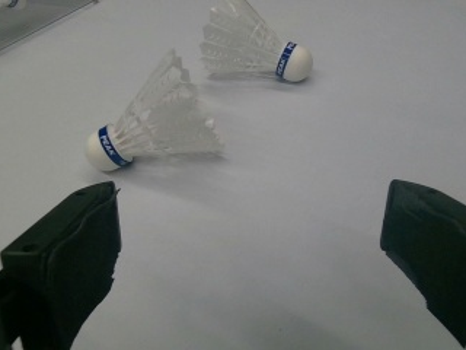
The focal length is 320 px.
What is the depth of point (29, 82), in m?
0.296
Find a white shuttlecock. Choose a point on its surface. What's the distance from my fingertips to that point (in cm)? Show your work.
Where the fingertips would meet: at (248, 193), depth: about 11.2 cm
White shuttlecock: at (242, 47), depth: about 22.9 cm
Forward = object depth - fingertip depth = 22.9 - 11.2 = 11.7 cm
Right of the fingertips: about 0.5 cm
Down from the fingertips: about -9.9 cm
Straight-line distance = sqrt(forward^2 + right^2 + down^2) = sqrt(11.7^2 + 0.5^2 + (-9.9)^2) = 15.3 cm
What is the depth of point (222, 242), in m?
0.154
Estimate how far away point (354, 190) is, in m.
0.167
